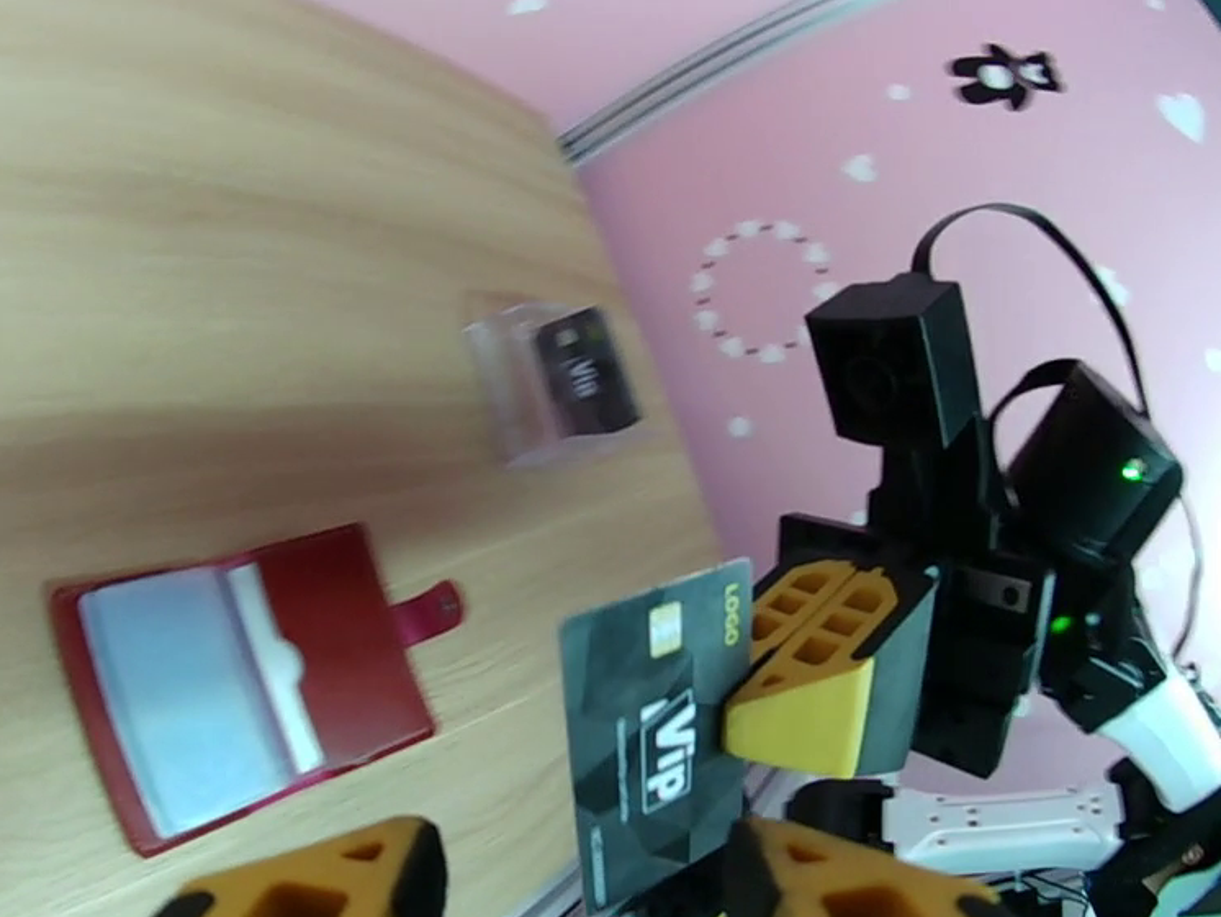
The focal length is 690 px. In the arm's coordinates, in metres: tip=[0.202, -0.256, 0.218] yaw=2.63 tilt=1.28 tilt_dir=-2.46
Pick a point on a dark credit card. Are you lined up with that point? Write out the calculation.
Dark credit card: pixel (655, 660)
Going straight down, the gripper lands at: (150, 839)
Offset right in the image ≈ 0.039 m
Offset up in the image ≈ 0.046 m
Image right, in the arm's axes = (cos(yaw), sin(yaw)) = (cos(2.63), sin(2.63)) = (-0.872, 0.490)
Image up, in the arm's axes = (-sin(yaw), cos(yaw)) = (-0.490, -0.872)
Move = offset right · image right + offset up · image up = 0.039 · (-0.872, 0.490) + 0.046 · (-0.490, -0.872) = (-0.057, -0.021) m
Target = tip + move = (0.202, -0.256) + (-0.057, -0.021) = (0.145, -0.277) m
Distance to move = √((-0.057)² + (-0.021)²) = 0.061 m
Lined up (within 0.02 m)? 0.061 ≥ 0.02, so no
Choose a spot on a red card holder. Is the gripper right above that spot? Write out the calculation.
Red card holder: pixel (359, 701)
Going straight down, the gripper lands at: (150, 839)
Offset right in the image ≈ 0.078 m
Offset up in the image ≈ 0.083 m
Image right, in the arm's axes = (cos(yaw), sin(yaw)) = (cos(2.63), sin(2.63)) = (-0.872, 0.490)
Image up, in the arm's axes = (-sin(yaw), cos(yaw)) = (-0.490, -0.872)
Move = offset right · image right + offset up · image up = 0.078 · (-0.872, 0.490) + 0.083 · (-0.490, -0.872) = (-0.109, -0.034) m
Target = tip + move = (0.202, -0.256) + (-0.109, -0.034) = (0.093, -0.290) m
Distance to move = √((-0.109)² + (-0.034)²) = 0.114 m
Lined up (within 0.02 m)? 0.114 ≥ 0.02, so no
